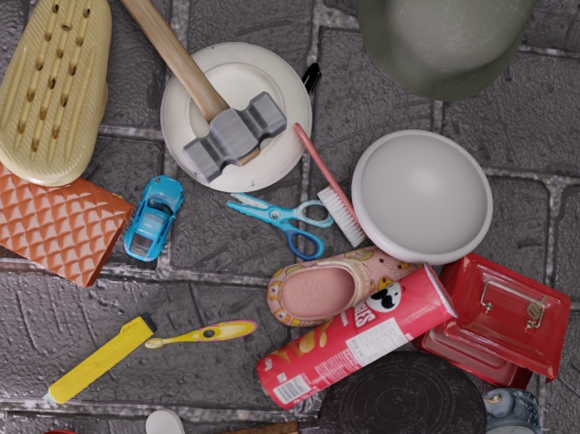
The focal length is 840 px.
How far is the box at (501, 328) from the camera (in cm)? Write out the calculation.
Opposite edges: (440, 278), (565, 334)
Physical span across the view ≈ 17.2 cm
Span in pixels = √((565 − 440)² + (334 − 278)²) = 137 px
Depth = focal length × physical span ÷ span in pixels = 840 × 17.2 ÷ 137 = 105.5 cm
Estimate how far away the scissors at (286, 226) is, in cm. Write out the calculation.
Opposite edges: (232, 193), (320, 257)
Physical span across the view ≈ 13.4 cm
Span in pixels = √((320 − 232)² + (257 − 193)²) = 109 px
Depth = focal length × physical span ÷ span in pixels = 840 × 13.4 ÷ 109 = 103.3 cm
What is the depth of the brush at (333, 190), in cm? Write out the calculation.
Opposite edges: (293, 127), (366, 239)
Physical span across the view ≈ 16.2 cm
Span in pixels = √((366 − 293)² + (239 − 127)²) = 134 px
Depth = focal length × physical span ÷ span in pixels = 840 × 16.2 ÷ 134 = 101.6 cm
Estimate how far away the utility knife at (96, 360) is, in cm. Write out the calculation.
Opposite edges: (47, 401), (150, 319)
Physical span across the view ≈ 15.5 cm
Span in pixels = √((150 − 47)² + (401 − 319)²) = 132 px
Depth = focal length × physical span ÷ span in pixels = 840 × 15.5 ÷ 132 = 98.6 cm
